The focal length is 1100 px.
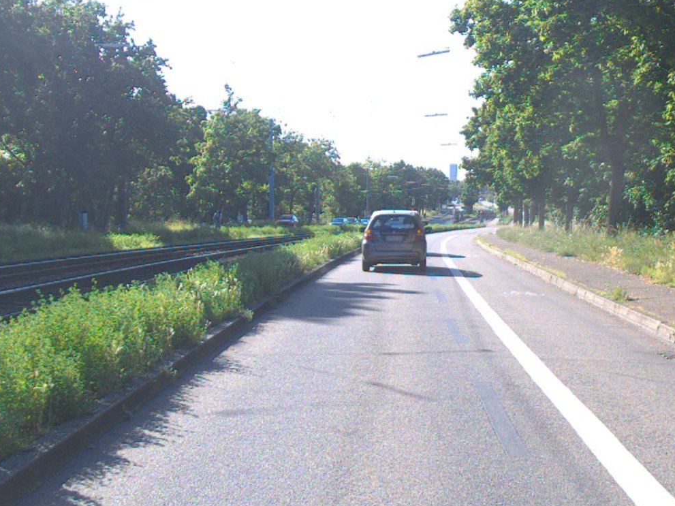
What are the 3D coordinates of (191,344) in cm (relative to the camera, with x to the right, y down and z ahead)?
(-147, 88, 1139)

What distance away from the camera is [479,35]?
113ft

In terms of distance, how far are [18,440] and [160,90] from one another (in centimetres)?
5648

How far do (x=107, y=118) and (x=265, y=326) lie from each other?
142 ft

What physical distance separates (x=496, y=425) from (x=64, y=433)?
2.95 m

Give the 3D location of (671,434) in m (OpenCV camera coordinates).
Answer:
(2.34, 1.21, 7.61)

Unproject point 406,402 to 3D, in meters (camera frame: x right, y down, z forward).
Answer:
(0.55, 1.13, 8.72)

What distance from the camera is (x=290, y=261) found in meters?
21.9

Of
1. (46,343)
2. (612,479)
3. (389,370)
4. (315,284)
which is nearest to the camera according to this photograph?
(612,479)

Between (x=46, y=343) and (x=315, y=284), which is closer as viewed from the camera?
(x=46, y=343)

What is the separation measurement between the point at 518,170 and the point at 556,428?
5018 cm

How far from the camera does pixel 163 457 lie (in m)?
6.86

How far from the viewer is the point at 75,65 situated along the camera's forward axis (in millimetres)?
55481

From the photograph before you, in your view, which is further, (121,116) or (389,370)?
(121,116)

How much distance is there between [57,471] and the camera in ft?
21.4

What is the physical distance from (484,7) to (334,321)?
2066 cm

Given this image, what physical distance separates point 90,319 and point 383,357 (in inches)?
153

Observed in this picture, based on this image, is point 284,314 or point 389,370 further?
point 284,314

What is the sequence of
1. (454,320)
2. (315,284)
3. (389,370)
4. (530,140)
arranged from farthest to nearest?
(530,140) > (315,284) > (454,320) > (389,370)

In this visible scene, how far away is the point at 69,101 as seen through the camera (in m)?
55.4

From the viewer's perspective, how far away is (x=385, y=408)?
27.9 feet

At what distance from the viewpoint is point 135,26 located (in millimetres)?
62888

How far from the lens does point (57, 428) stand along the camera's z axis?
715cm
